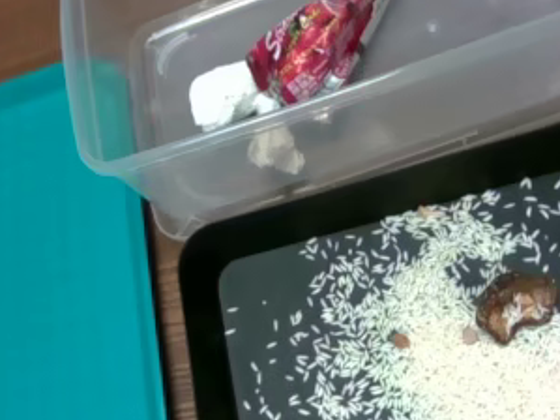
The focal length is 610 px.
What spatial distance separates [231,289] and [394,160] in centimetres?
12.7

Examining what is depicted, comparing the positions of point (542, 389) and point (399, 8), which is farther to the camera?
point (399, 8)

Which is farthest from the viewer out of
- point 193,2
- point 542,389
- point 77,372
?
point 193,2

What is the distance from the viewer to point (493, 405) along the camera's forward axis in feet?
1.030

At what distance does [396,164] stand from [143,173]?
0.151 m

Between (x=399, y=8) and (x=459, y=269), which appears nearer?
(x=459, y=269)

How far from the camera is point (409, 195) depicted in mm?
358

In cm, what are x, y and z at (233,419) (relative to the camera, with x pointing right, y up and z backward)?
(-2.7, -11.8, -34.5)

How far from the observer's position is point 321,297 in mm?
362

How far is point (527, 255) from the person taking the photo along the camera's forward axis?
0.343m

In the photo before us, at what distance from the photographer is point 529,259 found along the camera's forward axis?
0.342 m

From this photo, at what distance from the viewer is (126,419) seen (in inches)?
14.19

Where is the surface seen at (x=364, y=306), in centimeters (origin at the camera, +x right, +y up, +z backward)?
(4.9, -5.6, -35.3)

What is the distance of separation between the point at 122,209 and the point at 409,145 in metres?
0.197

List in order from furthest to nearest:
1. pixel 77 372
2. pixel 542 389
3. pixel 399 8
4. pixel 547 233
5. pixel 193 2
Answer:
pixel 193 2 → pixel 399 8 → pixel 77 372 → pixel 547 233 → pixel 542 389

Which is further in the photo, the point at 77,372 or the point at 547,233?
the point at 77,372

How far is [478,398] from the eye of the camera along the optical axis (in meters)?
0.317

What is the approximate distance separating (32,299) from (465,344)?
0.914 feet

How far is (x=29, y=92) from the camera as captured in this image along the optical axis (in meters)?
0.476

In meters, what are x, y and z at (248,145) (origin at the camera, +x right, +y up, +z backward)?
(-0.017, 0.034, -0.319)

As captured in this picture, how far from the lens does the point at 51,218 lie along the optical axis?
0.432 meters

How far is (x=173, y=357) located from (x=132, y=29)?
0.246 m

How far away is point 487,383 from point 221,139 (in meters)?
0.186
